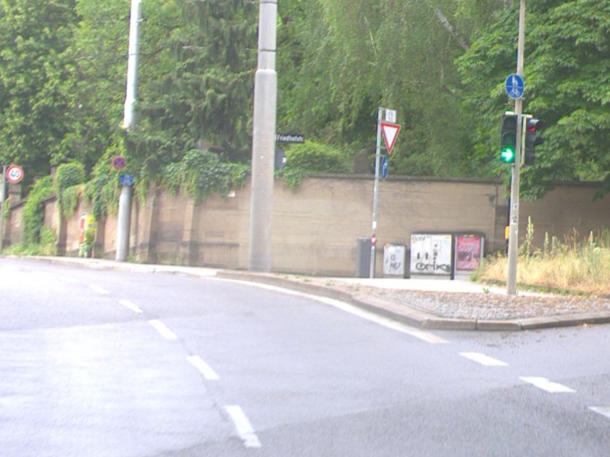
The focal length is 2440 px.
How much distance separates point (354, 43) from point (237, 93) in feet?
12.1

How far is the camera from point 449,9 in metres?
66.5

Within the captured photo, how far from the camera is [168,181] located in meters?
71.1

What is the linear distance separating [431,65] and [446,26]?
8.20 ft

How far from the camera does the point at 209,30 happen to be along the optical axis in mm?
72629

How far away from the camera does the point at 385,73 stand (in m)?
67.4

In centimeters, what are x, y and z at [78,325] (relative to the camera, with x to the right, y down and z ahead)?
(-262, 112, 2848)

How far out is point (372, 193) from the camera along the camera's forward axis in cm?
6778

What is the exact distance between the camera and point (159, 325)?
29065 mm

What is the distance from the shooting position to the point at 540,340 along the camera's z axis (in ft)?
92.2

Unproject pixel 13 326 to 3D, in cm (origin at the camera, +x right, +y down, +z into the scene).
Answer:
(-332, 111, 2808)

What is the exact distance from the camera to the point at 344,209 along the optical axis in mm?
67963

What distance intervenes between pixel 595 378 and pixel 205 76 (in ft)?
154

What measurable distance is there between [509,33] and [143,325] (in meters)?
35.7

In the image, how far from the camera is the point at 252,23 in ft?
230

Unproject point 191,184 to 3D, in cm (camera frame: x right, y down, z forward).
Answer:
(-322, -124, 6971)
